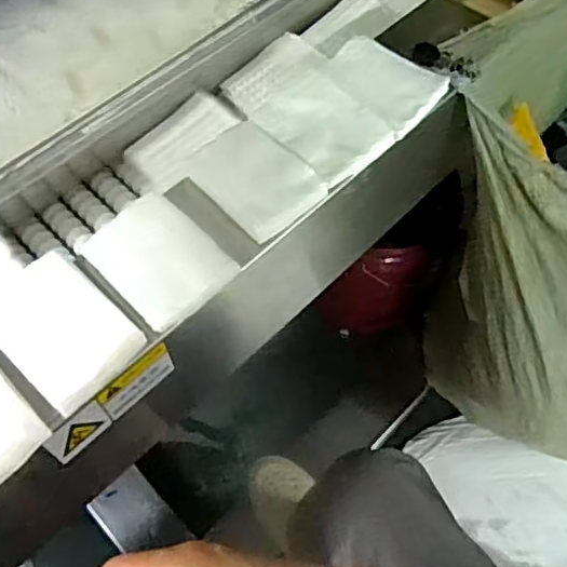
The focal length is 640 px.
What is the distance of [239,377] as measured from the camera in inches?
54.02

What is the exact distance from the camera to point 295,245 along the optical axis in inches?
51.88

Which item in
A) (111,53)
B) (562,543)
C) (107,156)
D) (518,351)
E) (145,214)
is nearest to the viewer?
(145,214)

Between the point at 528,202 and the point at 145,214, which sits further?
the point at 528,202

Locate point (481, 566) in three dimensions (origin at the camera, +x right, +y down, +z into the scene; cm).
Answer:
(18.2, 26.0, 61.6)

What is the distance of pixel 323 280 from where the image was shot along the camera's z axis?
133.1 cm

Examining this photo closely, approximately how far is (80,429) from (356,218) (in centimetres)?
90.9

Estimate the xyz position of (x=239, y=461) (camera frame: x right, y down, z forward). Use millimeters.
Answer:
(-93, 368, 1356)

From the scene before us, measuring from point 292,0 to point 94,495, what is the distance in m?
0.902

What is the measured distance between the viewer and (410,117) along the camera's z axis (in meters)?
0.535

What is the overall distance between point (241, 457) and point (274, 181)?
0.976 meters

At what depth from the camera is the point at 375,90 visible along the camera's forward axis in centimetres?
53.3

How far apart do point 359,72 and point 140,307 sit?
273 millimetres

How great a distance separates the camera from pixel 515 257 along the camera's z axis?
2.379 ft

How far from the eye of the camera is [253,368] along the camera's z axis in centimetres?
137.4

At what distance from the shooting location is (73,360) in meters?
0.424

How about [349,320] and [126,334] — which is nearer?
[126,334]

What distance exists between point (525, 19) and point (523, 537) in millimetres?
989

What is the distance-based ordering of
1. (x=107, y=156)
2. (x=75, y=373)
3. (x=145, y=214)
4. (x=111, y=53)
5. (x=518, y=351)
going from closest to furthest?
(x=75, y=373) → (x=145, y=214) → (x=111, y=53) → (x=107, y=156) → (x=518, y=351)

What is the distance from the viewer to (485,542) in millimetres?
1265

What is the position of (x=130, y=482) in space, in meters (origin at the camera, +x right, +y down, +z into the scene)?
(-0.273, 0.350, 1.150)

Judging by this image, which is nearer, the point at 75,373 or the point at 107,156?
the point at 75,373

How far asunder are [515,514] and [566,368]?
1.651ft
